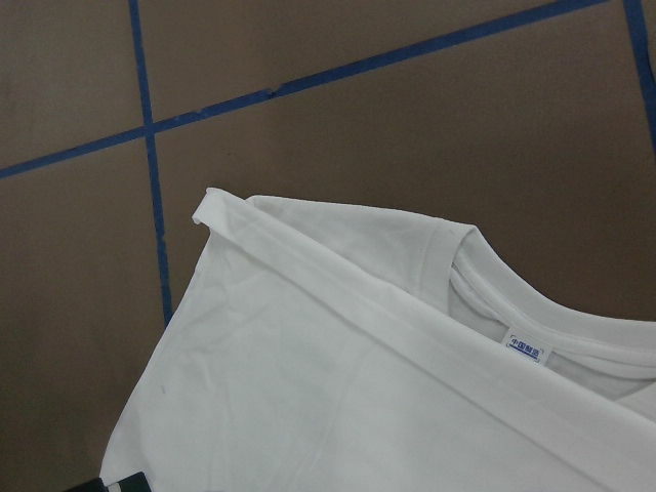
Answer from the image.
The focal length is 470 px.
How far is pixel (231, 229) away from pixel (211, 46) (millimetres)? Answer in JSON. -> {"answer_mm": 161}
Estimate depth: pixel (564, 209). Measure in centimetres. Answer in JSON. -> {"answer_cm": 32.0}
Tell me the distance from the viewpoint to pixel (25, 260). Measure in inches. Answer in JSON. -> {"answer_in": 18.6}
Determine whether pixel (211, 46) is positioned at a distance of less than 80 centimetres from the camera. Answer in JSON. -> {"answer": true}
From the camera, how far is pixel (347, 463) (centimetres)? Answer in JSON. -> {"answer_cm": 35.7}
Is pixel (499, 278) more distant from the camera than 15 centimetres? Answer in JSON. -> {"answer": true}
